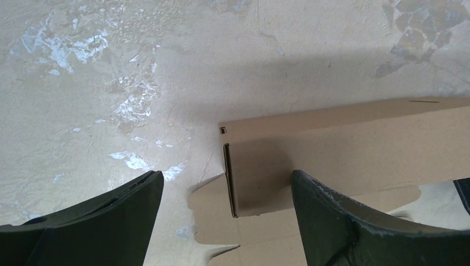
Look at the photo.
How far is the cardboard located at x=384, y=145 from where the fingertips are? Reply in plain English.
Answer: Distance from the fingertips to the cardboard located at x=384, y=145: 108 mm.
